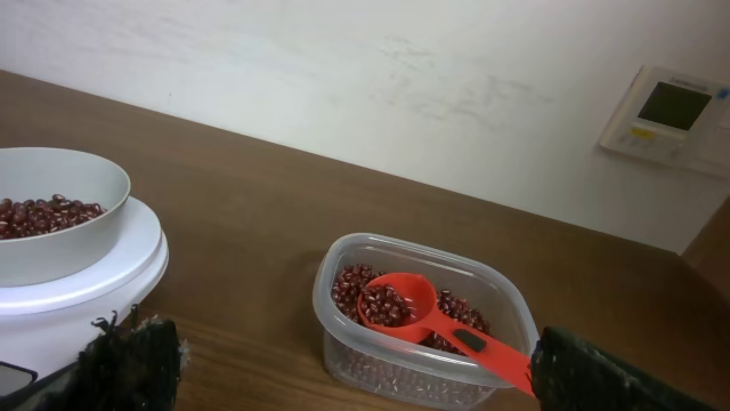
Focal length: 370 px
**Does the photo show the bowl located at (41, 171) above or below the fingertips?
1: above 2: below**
1

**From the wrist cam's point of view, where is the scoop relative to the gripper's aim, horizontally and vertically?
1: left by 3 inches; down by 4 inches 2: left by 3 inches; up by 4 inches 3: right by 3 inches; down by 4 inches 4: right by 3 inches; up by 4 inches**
3

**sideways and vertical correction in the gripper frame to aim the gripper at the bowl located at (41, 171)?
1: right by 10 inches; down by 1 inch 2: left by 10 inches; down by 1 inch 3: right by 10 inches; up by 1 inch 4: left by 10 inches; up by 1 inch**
2

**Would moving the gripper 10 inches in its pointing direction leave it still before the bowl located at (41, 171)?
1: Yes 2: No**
2

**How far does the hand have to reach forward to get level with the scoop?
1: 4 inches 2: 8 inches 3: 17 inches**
1

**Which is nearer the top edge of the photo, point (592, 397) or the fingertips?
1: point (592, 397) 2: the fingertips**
2

